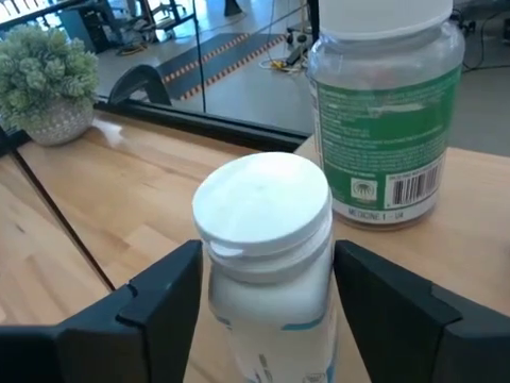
Is the fingertip distance to the white-capped medicine bottle shorter than 12 millimetres?
1) No 2) Yes
=> 1
to point at the cap how must the gripper move in left right and up down
1) left by 4 millimetres / down by 21 millimetres 2) left by 4 millimetres / up by 21 millimetres
=> 2
